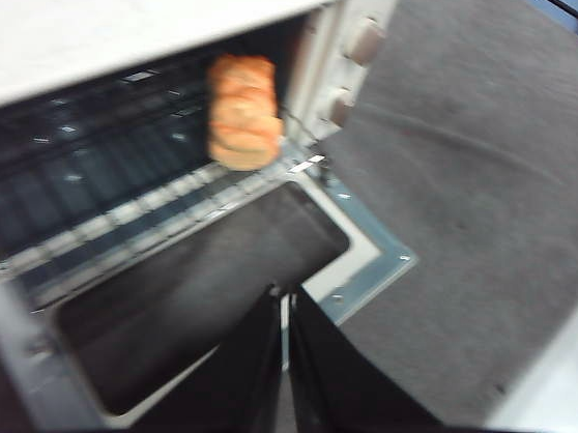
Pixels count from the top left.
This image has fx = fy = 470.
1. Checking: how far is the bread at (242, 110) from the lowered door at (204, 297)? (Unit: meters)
Best guess: 0.16m.
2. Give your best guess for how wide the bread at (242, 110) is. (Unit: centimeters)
Around 5cm across.
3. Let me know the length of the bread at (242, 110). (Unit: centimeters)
10cm.
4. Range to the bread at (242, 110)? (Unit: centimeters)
Maybe 36cm.
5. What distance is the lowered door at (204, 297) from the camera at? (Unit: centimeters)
Roughly 39cm from the viewpoint.
